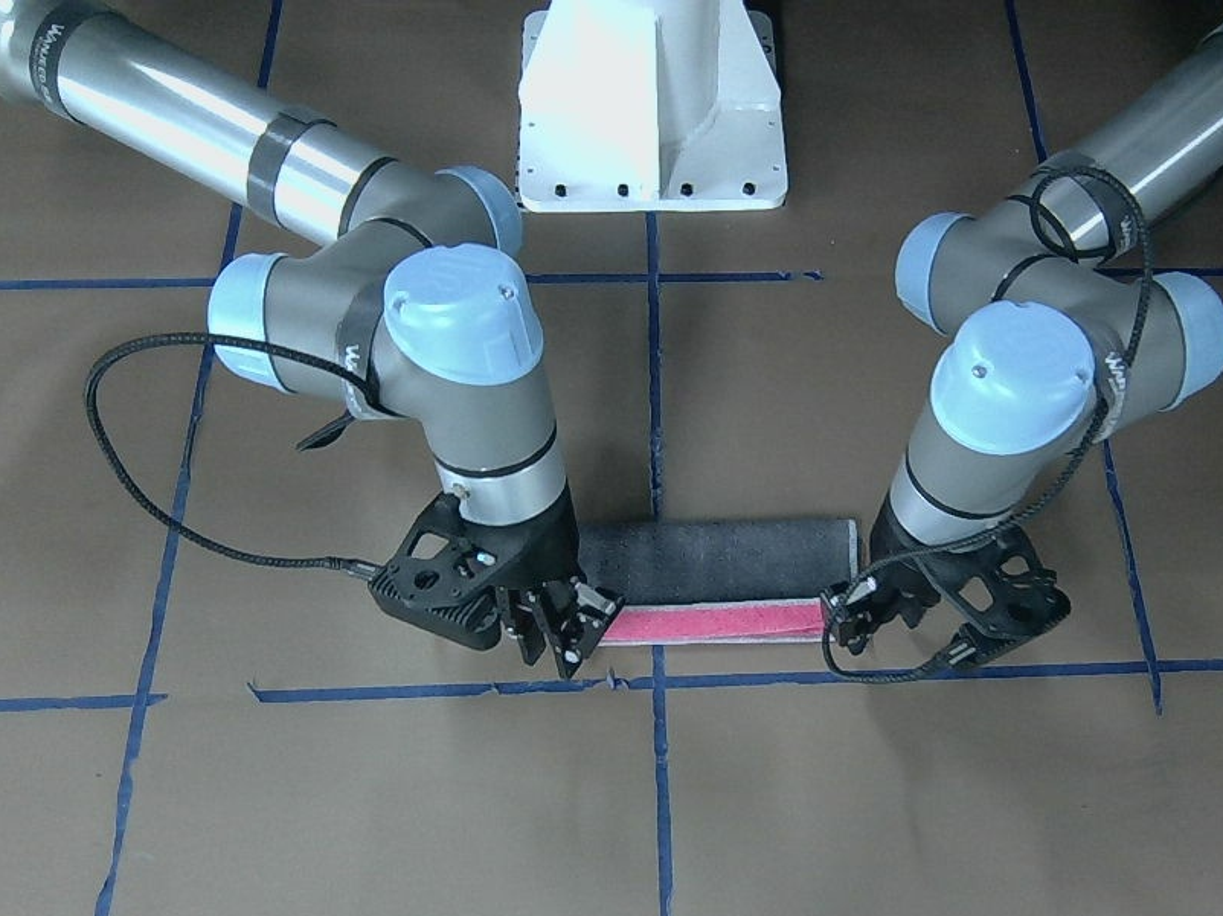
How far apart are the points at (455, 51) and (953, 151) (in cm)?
53.4
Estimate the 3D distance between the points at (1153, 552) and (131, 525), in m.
0.86
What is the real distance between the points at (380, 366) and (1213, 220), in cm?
87.0
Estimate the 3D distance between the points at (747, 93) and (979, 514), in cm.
63.7
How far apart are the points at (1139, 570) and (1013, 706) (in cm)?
16.8
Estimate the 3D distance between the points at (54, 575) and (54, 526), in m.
0.05
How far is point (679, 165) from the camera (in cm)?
102.9
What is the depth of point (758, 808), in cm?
79.7
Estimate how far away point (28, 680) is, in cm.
81.3
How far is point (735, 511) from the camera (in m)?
0.90
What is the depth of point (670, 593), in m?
0.85
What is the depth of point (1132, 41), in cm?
115.5
